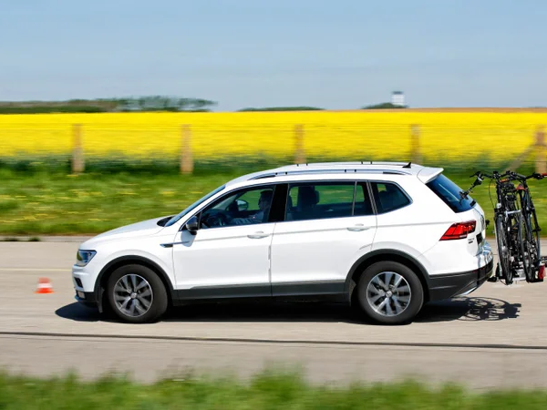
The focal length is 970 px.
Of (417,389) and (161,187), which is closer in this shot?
(417,389)

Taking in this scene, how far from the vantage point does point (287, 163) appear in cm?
2642

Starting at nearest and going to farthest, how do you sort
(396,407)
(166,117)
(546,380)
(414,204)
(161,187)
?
(396,407) < (546,380) < (414,204) < (161,187) < (166,117)

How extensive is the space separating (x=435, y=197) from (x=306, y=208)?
1326 mm

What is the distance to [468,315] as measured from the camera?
10.3 metres

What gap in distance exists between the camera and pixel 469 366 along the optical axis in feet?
26.2

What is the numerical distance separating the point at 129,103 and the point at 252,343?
1505 inches

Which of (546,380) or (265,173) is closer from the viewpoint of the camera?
(546,380)

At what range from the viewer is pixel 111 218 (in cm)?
2027

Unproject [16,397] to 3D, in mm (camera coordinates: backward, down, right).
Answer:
(-6445, 1276, -1698)

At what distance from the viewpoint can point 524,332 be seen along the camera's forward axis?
9.36 metres

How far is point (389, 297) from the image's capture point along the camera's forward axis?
9789 mm

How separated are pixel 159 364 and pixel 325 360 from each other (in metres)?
1.43

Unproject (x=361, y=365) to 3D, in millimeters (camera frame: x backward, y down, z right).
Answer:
(-8119, 1352, 739)

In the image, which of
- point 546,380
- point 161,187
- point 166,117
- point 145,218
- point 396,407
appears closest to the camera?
point 396,407

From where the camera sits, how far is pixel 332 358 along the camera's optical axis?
8.43m

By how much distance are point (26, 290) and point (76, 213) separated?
28.8 ft

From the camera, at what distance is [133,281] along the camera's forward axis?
10308mm

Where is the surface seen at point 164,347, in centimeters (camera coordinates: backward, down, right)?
(-906, 133, -102)

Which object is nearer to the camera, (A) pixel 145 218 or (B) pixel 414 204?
(B) pixel 414 204

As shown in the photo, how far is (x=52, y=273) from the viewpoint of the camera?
13853mm

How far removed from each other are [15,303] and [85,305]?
4.60 ft

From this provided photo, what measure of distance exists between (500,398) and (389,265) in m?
3.50
